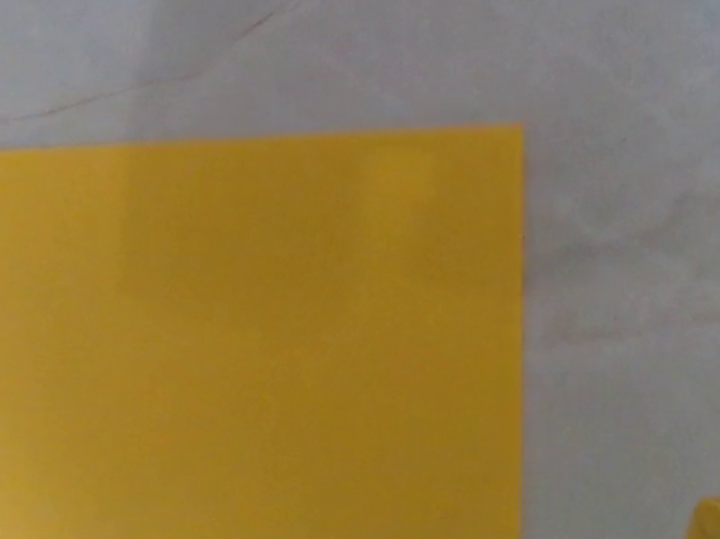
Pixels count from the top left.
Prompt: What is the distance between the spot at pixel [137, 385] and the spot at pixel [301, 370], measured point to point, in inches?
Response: Approx. 1.3 inches.

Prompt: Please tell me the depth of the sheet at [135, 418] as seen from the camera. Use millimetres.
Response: Approx. 133 millimetres.

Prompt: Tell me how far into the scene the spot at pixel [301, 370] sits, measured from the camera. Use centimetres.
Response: Approx. 12.5 centimetres.

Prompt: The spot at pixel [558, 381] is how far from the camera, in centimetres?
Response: Approx. 11.7 centimetres.

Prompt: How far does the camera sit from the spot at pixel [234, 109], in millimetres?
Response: Approx. 122 millimetres.

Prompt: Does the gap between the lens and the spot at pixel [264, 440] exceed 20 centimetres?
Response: No.

